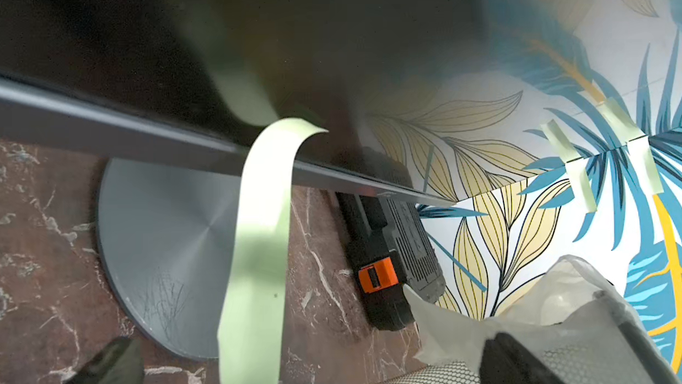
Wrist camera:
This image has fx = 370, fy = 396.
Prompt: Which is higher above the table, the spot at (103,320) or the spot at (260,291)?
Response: the spot at (260,291)

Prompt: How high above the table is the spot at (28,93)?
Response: around 18.3 cm

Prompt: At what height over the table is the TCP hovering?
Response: around 18.4 cm

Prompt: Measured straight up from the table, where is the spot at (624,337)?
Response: around 26.1 cm

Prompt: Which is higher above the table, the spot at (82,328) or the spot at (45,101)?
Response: the spot at (45,101)

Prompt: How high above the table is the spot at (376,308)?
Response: around 2.1 cm

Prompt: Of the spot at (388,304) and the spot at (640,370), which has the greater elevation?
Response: the spot at (640,370)

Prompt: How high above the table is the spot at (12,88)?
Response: around 18.3 cm

